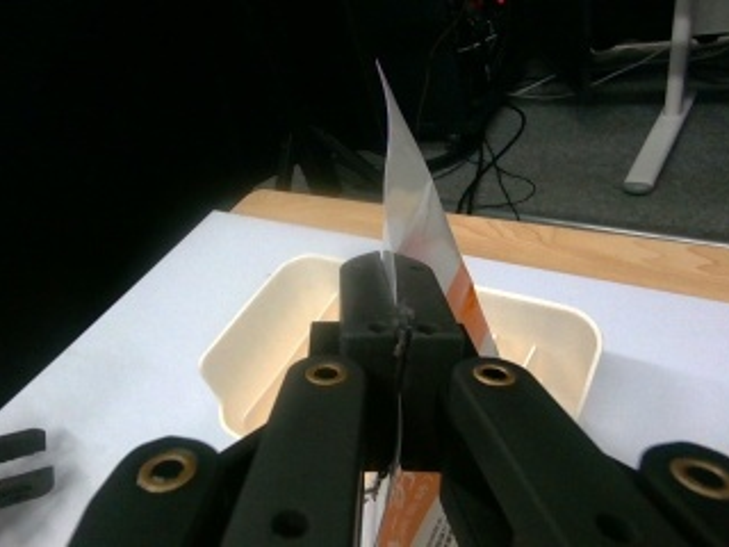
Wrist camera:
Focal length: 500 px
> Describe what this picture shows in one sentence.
A black robotic gripper holds a thin white and orange packet above a cream-coloured plastic tray on a pale table with a wooden edge.
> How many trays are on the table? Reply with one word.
One
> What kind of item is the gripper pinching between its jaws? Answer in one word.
Packet
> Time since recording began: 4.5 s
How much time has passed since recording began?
4.5 seconds have passed since recording began.
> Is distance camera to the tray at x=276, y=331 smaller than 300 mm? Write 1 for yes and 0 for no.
0
